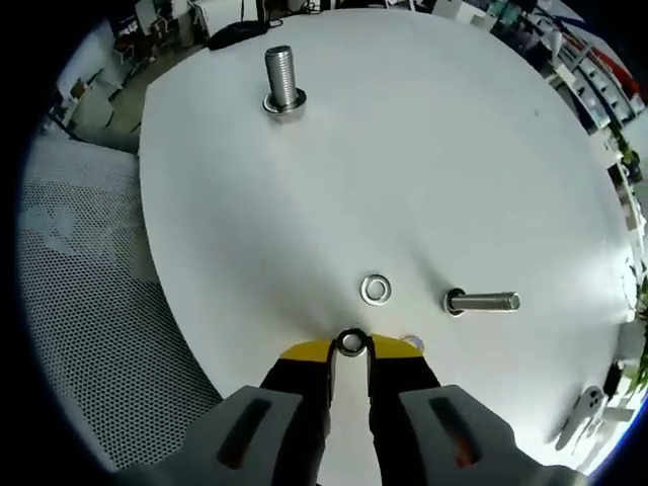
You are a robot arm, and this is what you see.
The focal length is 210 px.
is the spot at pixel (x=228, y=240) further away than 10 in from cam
Nope
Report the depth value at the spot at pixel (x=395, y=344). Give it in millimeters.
92
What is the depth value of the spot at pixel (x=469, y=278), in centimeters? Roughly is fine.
14
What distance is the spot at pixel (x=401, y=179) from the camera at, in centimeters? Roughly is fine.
15
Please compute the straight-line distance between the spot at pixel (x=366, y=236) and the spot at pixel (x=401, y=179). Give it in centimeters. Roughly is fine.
5
